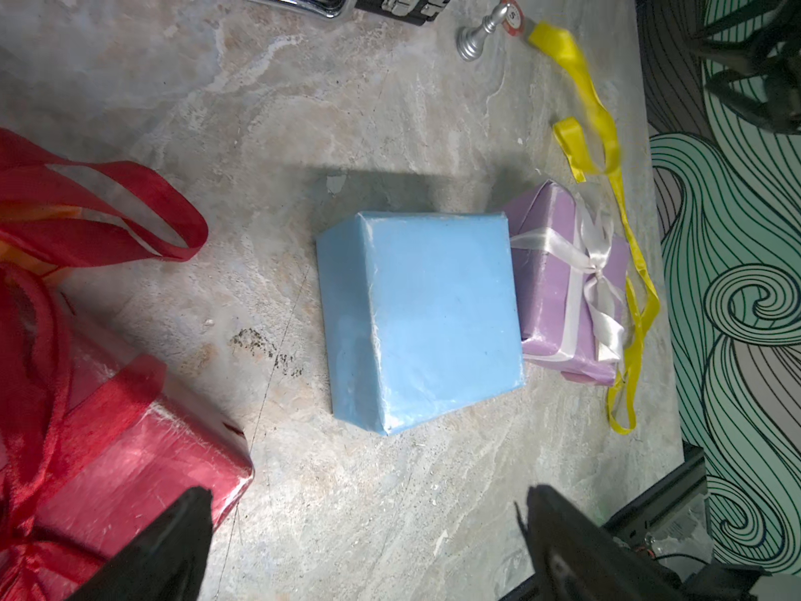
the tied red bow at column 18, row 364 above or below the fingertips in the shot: above
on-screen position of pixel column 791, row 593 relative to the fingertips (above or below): below
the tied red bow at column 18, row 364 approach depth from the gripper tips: 4.2 cm
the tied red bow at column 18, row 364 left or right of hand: left
